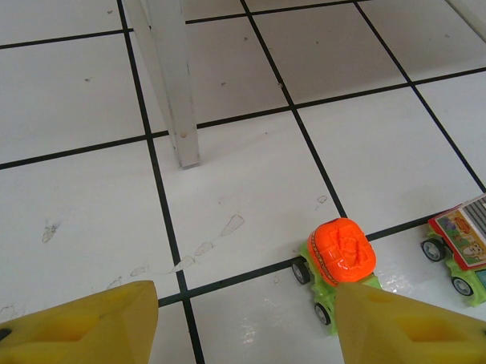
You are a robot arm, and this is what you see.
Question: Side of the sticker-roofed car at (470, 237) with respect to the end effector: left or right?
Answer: My answer: right.

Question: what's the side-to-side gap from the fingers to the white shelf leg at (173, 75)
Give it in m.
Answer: Close to 0.029 meters to the left.

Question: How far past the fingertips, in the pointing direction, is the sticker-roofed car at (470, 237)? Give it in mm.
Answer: Approx. 58 millimeters.

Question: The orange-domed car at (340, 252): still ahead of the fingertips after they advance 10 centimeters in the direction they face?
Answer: no

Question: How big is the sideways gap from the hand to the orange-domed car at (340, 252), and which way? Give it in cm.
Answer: It comes to 4.3 centimeters to the right.

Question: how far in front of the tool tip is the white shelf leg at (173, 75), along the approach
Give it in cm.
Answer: About 6.3 centimeters.

